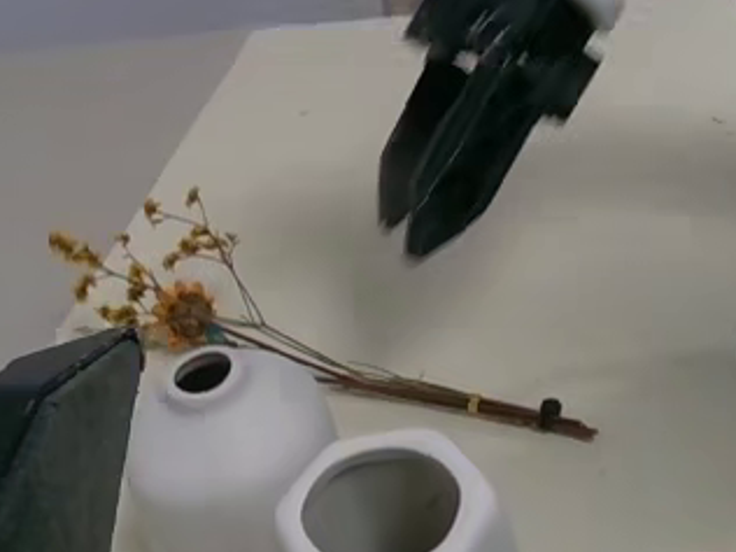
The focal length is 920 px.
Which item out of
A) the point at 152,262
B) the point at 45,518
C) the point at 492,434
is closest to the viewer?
the point at 45,518

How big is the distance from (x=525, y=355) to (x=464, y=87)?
0.427 ft

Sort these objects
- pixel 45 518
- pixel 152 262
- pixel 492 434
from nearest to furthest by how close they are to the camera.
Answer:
pixel 45 518 → pixel 492 434 → pixel 152 262

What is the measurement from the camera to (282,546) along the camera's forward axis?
17.1 centimetres

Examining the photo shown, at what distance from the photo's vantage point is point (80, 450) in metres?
0.08

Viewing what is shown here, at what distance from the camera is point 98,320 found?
0.48 m

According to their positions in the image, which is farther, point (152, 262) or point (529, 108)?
point (152, 262)

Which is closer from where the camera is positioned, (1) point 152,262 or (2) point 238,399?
(2) point 238,399

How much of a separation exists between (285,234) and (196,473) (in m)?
0.27

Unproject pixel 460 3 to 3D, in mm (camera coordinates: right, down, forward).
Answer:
(32, -97, 329)

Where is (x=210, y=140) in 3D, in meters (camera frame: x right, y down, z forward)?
(-0.110, -0.094, 0.645)

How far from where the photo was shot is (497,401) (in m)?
0.38

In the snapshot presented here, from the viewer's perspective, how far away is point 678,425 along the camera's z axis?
0.36 m

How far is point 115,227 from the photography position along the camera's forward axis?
561mm

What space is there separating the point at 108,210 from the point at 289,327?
7.53 inches

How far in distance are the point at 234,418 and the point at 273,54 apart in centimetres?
53.7

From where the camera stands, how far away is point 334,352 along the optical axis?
430 millimetres

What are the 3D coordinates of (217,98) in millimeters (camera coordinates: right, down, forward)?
(-115, -135, 703)

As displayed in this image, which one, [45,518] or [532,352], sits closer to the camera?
[45,518]

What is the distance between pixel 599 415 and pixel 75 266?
1.022 feet

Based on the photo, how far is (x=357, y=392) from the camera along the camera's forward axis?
1.332 ft

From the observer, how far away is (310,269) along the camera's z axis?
488 mm
